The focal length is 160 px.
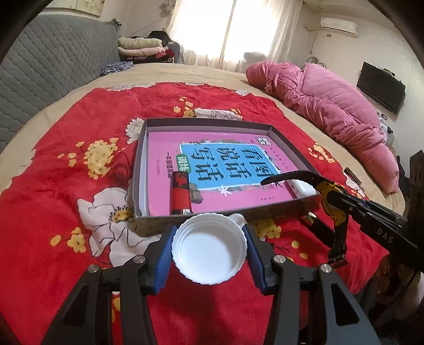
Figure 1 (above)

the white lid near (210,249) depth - 10.5 cm.
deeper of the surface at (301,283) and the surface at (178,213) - The surface at (178,213).
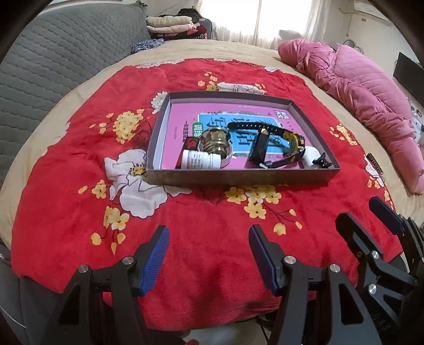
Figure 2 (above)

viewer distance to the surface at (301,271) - 6.3 cm.
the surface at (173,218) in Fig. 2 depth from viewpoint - 18.8 cm.
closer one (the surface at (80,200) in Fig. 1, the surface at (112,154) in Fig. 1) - The surface at (80,200) in Fig. 1.
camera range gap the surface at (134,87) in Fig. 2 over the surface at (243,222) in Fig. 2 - 19.7 cm.
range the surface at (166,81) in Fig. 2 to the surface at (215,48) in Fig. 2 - 81.8 cm.
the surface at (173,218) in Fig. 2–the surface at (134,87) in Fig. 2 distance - 43.2 cm.
